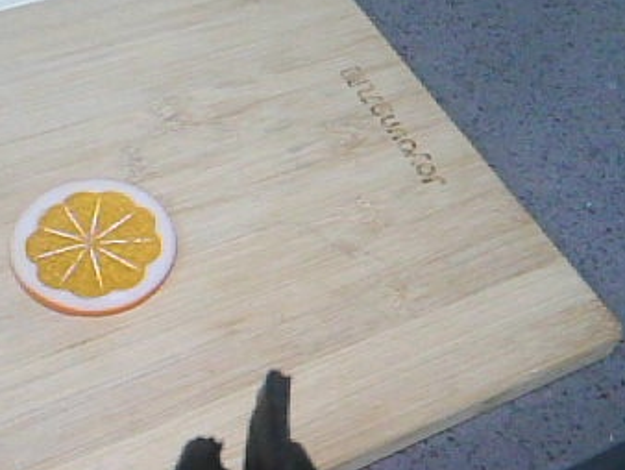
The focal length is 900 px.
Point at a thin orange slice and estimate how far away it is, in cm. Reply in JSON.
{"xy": [93, 252], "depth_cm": 31.4}
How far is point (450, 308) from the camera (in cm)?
31.8
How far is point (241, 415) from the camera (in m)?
0.29
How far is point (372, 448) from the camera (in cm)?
28.8
